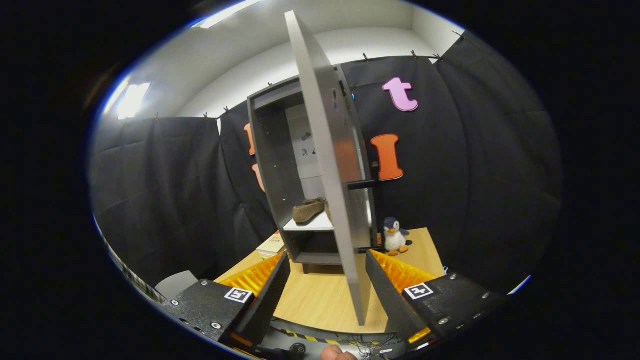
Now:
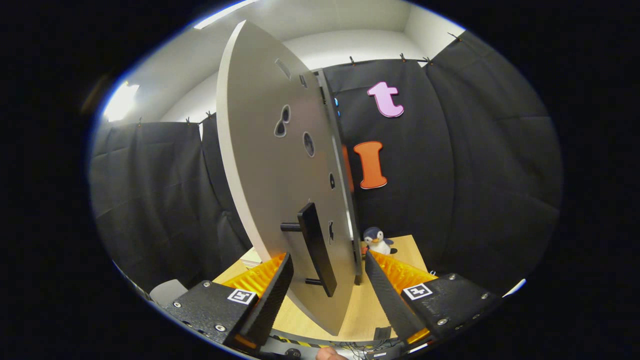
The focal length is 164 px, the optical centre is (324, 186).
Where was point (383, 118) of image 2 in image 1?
[398, 112]
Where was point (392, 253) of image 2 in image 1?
[407, 245]
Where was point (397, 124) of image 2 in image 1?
[412, 118]
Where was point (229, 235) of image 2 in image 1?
[246, 226]
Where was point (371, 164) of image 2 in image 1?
[387, 156]
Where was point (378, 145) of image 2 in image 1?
[394, 138]
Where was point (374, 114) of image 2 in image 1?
[390, 108]
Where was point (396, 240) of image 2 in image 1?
[411, 232]
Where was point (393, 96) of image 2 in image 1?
[407, 91]
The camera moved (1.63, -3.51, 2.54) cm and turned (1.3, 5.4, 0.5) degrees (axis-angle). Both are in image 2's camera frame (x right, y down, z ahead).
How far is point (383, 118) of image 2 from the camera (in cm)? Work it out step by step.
In image 1: (398, 112)
Lens distortion: too large to triangulate
Estimated depth ≈ 78.2 cm
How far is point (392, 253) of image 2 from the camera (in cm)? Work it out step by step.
In image 1: (407, 245)
Lens distortion: too large to triangulate
Estimated depth ≈ 74.2 cm
